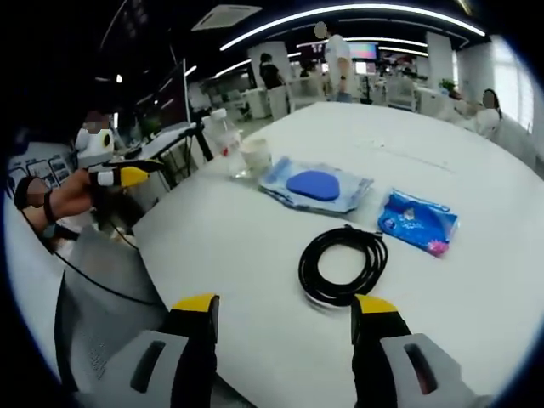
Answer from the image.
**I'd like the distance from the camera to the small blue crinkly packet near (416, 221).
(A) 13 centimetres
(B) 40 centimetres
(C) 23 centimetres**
C

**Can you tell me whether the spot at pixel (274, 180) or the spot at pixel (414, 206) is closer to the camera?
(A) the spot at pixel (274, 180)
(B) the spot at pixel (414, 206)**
B

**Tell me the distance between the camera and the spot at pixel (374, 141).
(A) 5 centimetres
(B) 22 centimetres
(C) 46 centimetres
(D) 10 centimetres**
C

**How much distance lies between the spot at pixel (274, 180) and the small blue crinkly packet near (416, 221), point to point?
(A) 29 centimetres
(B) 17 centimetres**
A

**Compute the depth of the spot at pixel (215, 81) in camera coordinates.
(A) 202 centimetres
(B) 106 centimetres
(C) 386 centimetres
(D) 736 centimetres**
C

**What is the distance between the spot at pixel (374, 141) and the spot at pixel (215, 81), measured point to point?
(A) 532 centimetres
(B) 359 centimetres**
A

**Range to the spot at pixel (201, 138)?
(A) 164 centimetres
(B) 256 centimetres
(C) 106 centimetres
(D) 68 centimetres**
D

